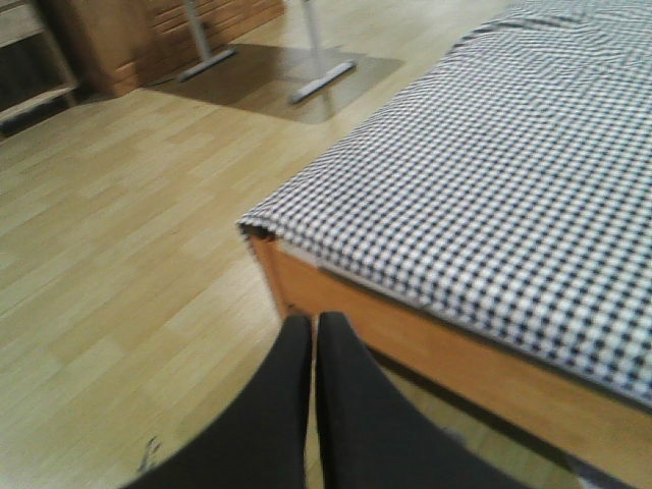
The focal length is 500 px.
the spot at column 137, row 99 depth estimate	313 cm
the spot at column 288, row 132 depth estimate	235 cm
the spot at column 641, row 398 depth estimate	59 cm
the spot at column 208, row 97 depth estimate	293 cm
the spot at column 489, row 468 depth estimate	6 cm
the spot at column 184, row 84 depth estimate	319 cm
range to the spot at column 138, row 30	318 cm
